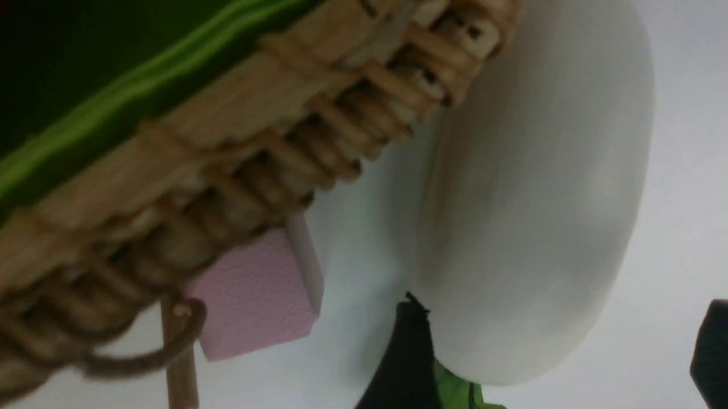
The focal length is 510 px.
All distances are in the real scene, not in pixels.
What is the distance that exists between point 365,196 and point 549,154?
73mm

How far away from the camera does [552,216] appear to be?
0.13m

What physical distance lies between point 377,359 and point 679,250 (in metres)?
0.12

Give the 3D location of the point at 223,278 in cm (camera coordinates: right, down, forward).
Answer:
(-4.0, 1.9, 14.4)

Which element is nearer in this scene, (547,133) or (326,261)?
(547,133)

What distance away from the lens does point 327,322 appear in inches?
7.68

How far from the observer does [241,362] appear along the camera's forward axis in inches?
7.74

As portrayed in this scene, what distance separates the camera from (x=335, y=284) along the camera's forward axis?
191 millimetres

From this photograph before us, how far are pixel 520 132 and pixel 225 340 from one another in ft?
0.33

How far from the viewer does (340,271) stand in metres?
0.19

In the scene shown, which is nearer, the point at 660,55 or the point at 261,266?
the point at 261,266

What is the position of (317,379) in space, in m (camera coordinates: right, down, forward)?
(-0.019, 0.066, 0.201)

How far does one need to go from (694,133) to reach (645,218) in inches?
1.40

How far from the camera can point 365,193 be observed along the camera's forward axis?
183mm

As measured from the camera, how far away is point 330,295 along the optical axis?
192 mm

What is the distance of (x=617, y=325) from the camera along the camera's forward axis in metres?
0.20

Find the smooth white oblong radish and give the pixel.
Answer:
(540, 198)
